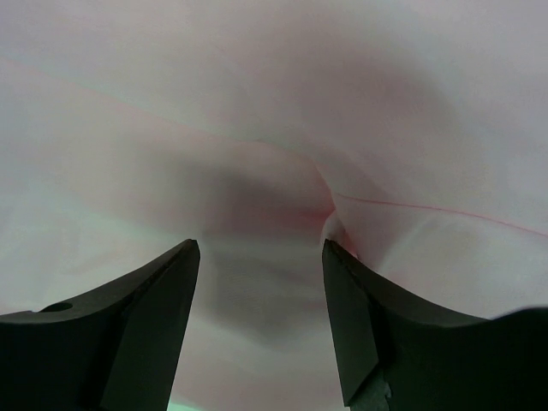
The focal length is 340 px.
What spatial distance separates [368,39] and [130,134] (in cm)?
10.3

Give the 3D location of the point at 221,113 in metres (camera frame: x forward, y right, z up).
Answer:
(0.136, -0.022, 0.040)

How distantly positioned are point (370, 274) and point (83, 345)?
77 millimetres

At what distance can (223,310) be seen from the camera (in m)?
0.181

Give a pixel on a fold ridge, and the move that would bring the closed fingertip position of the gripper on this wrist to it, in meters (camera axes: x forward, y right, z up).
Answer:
(330, 214), offset (0.002, 0.031, 0.015)

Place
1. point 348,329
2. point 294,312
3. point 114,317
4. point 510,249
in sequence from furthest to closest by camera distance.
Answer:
1. point 294,312
2. point 510,249
3. point 348,329
4. point 114,317

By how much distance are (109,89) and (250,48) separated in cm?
6.1

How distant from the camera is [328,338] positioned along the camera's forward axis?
0.598ft

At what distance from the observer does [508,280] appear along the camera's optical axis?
0.157 metres

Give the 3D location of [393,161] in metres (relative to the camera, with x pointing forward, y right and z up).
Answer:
(0.138, 0.049, 0.020)

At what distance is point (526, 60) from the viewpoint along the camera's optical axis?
4.67 inches

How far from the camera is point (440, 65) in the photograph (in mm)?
122

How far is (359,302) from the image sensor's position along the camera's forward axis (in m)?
0.090

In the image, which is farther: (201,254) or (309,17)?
(201,254)

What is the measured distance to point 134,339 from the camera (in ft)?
0.270

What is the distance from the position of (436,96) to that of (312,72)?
48 mm

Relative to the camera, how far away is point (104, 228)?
166 mm

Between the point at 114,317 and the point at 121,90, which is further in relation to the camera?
the point at 121,90
